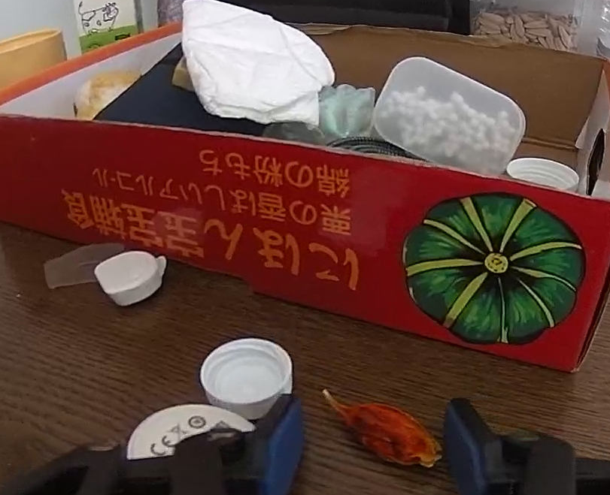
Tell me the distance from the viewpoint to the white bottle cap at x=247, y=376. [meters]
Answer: 0.180 meters
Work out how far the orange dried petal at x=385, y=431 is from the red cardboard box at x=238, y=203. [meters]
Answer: 0.098 meters
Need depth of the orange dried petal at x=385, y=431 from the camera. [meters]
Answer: 0.157 meters
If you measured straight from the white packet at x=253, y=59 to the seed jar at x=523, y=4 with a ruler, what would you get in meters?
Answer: 0.312 meters
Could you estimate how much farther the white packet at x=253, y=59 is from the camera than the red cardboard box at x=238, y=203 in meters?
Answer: 0.055 meters
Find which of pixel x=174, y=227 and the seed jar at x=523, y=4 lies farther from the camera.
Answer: the seed jar at x=523, y=4
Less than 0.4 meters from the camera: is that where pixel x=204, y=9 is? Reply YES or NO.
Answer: YES
